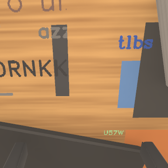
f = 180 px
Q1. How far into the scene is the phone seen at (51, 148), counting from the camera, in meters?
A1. 0.149

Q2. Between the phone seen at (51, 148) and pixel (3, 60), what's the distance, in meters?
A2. 0.082

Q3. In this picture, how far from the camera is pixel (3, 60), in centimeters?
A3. 12.4

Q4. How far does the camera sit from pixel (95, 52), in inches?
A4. 4.9

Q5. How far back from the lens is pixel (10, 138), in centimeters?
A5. 14.3

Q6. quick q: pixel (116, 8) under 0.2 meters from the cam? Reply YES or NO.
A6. YES

